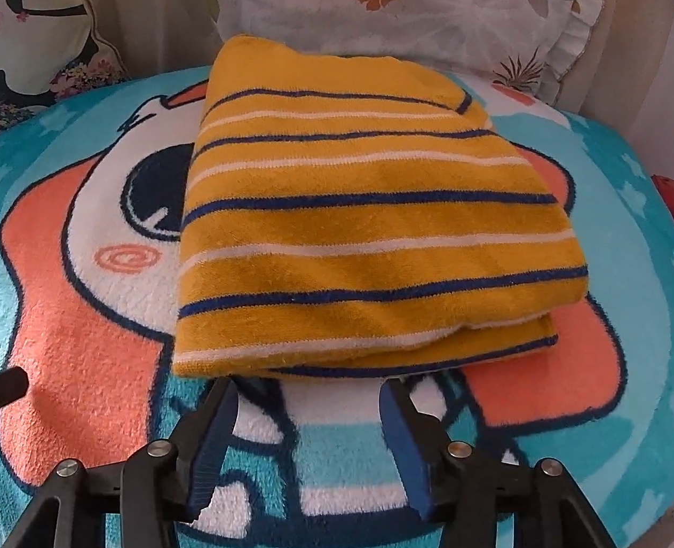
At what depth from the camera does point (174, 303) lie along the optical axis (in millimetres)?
161

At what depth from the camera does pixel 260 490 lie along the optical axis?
120mm

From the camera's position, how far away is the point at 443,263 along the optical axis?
0.441 feet

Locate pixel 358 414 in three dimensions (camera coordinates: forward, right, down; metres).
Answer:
(0.142, 0.011, 0.064)

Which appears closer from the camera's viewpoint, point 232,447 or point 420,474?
point 420,474

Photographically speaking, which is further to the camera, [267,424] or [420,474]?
[267,424]

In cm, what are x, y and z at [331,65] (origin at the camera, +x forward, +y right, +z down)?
(19.0, -0.1, -14.1)

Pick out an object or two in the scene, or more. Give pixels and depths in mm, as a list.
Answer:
- yellow striped cloth [367,231]: 134 mm

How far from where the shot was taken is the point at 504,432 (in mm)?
141

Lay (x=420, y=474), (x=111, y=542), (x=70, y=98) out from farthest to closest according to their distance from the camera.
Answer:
(x=70, y=98)
(x=111, y=542)
(x=420, y=474)

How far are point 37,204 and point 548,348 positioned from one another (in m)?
0.403

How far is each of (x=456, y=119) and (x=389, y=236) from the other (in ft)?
0.297

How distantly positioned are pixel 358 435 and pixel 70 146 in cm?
35.3

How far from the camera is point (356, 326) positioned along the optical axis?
0.428ft

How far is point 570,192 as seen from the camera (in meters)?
0.239

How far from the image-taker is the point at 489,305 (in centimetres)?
13.1

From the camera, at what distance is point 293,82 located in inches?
6.78

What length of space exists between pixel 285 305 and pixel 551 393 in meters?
0.159
